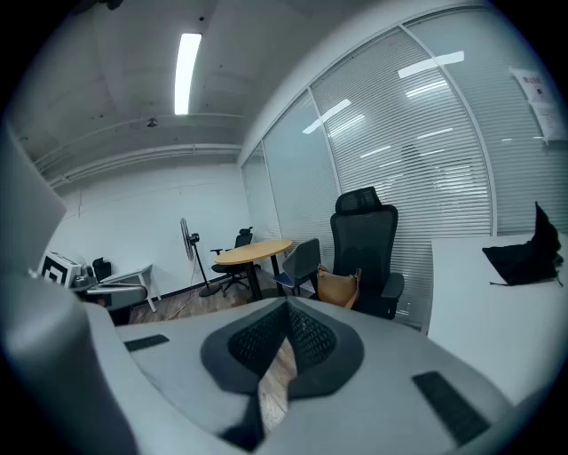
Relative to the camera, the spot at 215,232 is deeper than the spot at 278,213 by 2.0 feet.
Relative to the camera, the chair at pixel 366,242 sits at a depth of 2.9 feet.
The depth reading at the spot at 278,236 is 7.1 feet.
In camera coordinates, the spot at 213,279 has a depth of 8.4 feet.
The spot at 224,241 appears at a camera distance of 8.9 feet.
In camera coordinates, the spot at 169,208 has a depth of 7.1 feet.
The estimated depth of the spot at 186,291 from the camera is 7.5 feet.
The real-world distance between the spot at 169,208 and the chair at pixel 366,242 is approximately 10.4 feet.
